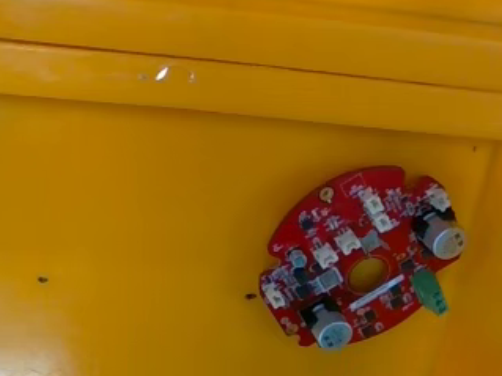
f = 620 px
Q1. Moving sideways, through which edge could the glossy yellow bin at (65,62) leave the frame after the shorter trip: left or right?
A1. Left.

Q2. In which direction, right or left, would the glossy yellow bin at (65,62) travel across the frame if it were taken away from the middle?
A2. Left.

